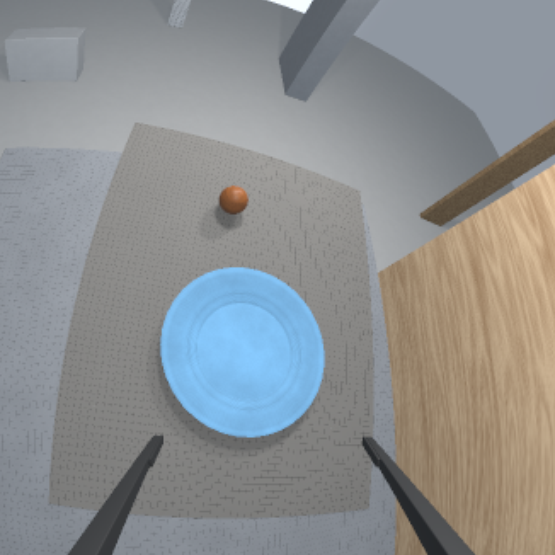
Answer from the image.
Who's closer to the camera, pixel (104, 43) or the plate seen at (242, 351)?
a. the plate seen at (242, 351) b. pixel (104, 43)
=> a.
Determine whether the ball seen at (234, 200) is positioned at a distance of less than 83 centimeters from the camera.
a. Yes b. No
=> a.
Estimate depth: pixel (111, 230).
a. 67.5 centimeters b. 42.0 centimeters c. 26.1 centimeters
=> b.
